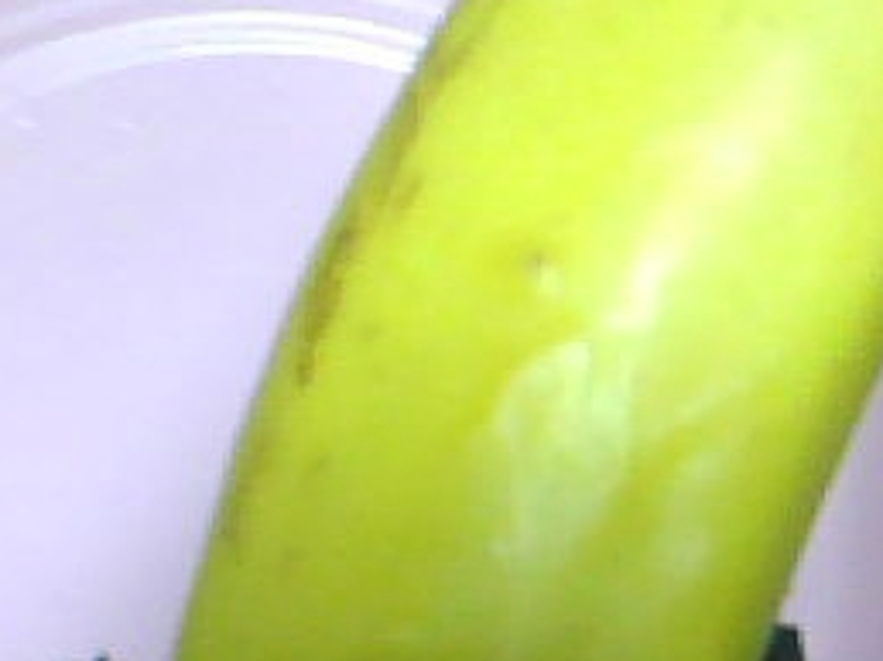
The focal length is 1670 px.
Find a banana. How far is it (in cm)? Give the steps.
Position in the image: (665, 183)
Edge pixels: (274, 360), (795, 549)
Span in the image = sqrt((795 - 274)**2 + (549 - 360)**2) = 554 px
True span ~ 3.5 cm
Distance = focal length * true span / span in the image = 1670 * 3.5 / 554 = 10.6 cm
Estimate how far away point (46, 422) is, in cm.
25.2
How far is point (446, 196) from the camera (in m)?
0.101
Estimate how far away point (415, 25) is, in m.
0.274
